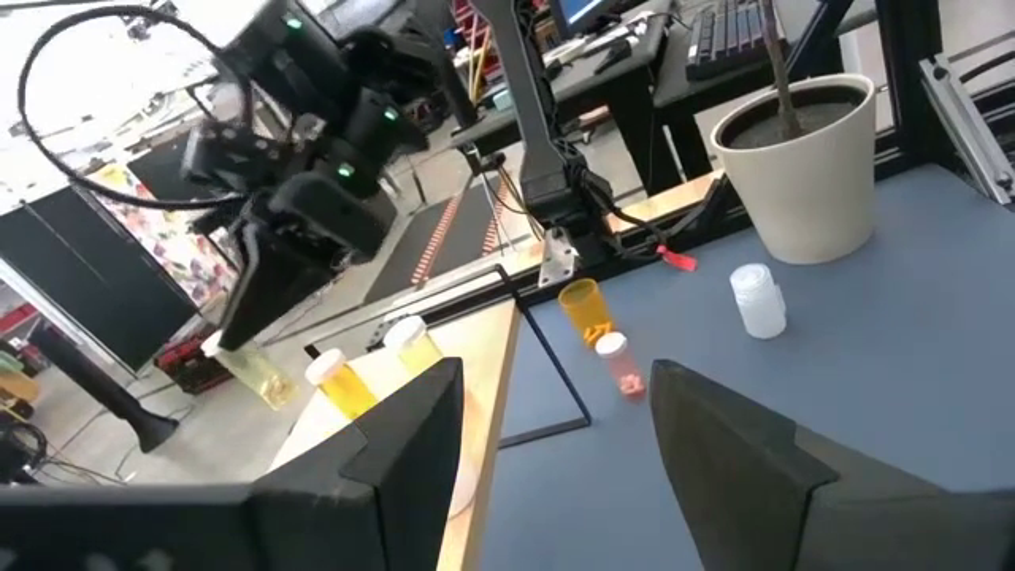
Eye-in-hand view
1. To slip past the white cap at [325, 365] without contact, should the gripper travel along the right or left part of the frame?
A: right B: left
A
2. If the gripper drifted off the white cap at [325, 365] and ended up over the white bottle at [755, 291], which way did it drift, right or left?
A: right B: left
A
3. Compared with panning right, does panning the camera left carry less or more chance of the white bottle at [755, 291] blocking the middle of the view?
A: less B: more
A
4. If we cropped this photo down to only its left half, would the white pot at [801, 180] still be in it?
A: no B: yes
A
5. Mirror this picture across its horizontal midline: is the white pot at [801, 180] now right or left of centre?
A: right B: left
A
